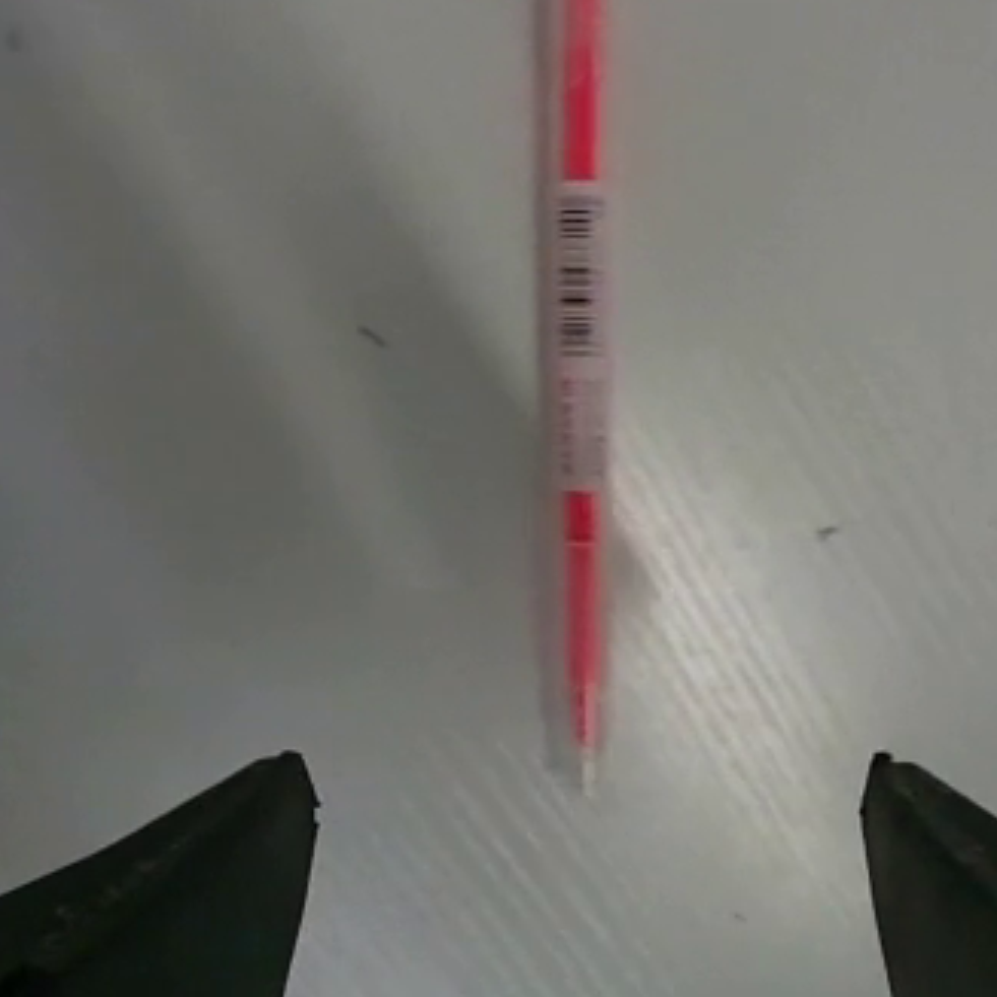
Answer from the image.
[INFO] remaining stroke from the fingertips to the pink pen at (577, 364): 0.08 meters
